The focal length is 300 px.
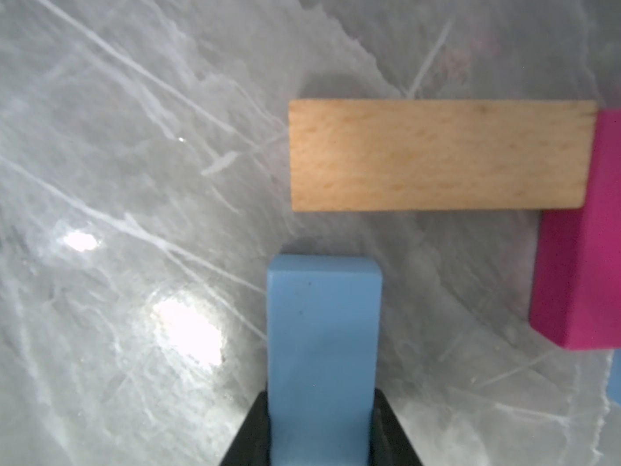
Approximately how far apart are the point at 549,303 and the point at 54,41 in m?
0.150

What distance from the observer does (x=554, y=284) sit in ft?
0.267

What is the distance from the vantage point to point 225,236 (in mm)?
88

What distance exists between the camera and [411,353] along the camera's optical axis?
9.5cm

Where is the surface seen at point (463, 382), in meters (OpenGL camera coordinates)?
(0.052, -0.048, -0.097)

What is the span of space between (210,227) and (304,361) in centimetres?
4.4

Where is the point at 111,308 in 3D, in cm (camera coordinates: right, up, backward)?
(-5.9, -2.1, -9.1)

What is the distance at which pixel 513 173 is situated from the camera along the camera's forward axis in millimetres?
71

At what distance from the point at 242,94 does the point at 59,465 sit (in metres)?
0.125

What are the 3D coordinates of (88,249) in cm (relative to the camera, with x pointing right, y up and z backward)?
(-6.3, -0.4, -8.8)

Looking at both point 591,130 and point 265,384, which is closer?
point 591,130

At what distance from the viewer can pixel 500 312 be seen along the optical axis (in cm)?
9.3

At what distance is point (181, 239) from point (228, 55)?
1.91 inches

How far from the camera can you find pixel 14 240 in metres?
0.087

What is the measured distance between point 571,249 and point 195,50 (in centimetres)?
11.1

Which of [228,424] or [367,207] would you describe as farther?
[228,424]

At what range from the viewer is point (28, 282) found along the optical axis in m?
0.089

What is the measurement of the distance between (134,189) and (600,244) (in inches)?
4.95

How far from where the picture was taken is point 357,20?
0.255 feet

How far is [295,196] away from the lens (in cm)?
7.2

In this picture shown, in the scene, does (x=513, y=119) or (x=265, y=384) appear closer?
(x=513, y=119)
